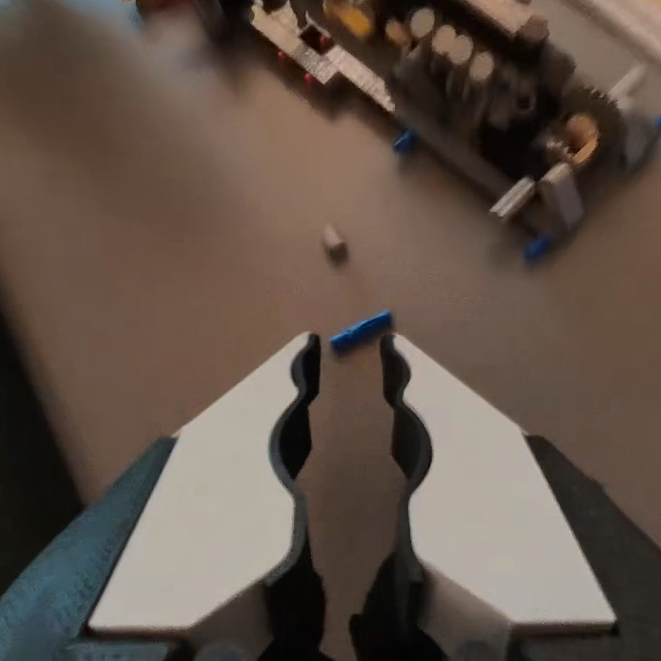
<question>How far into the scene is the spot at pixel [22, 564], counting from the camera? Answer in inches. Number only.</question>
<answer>6.1</answer>
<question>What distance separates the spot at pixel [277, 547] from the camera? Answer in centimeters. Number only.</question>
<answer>7.0</answer>
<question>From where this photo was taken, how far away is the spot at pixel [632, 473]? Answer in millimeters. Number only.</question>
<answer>151</answer>
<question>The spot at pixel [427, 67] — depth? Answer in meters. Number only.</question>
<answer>0.196</answer>
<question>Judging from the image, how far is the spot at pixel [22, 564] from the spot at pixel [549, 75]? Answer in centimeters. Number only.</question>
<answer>23.1</answer>
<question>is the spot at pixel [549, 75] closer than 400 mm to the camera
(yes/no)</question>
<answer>yes</answer>
